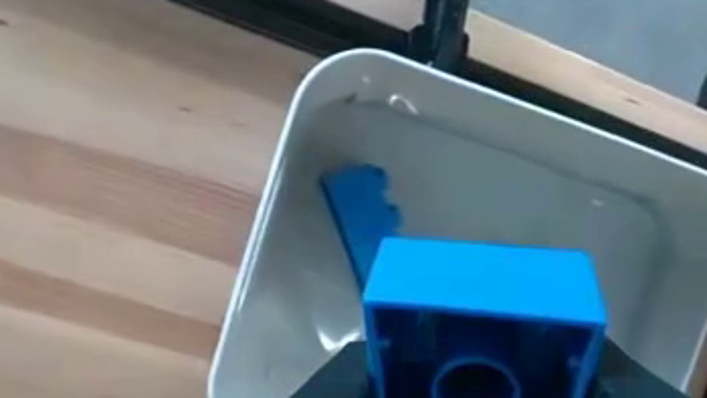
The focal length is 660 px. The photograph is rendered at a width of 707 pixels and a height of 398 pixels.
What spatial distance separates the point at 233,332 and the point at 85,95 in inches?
4.98

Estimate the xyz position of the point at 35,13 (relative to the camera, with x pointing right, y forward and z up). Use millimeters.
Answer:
(-126, 276, 73)

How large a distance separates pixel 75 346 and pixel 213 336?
0.057m

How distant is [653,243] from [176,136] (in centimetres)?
22.8

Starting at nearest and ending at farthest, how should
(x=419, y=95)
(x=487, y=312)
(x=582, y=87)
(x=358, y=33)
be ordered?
(x=487, y=312), (x=419, y=95), (x=358, y=33), (x=582, y=87)

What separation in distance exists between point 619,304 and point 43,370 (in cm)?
26.5

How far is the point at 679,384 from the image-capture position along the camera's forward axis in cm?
27.0

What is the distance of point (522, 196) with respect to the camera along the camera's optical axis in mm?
304

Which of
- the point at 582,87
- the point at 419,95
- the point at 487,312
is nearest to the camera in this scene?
the point at 487,312

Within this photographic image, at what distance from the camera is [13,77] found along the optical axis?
0.907ft

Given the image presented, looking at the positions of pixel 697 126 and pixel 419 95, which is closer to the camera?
pixel 419 95

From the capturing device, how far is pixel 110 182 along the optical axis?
28.3 cm

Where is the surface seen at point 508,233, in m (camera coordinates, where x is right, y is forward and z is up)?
(0.073, 0.305, -0.016)

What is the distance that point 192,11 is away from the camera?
28.4 cm

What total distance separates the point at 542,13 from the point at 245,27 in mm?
982

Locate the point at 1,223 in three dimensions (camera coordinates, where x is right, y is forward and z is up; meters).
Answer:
(-0.144, 0.278, -0.011)

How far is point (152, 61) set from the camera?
0.283 metres

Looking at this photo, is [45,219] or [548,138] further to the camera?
[45,219]

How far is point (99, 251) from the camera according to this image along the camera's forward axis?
28.4 cm

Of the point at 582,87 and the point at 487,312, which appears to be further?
the point at 582,87

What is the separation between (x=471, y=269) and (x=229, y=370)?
16.1 centimetres

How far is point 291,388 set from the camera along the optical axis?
0.967 feet

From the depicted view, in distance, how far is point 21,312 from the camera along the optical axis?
28.1cm
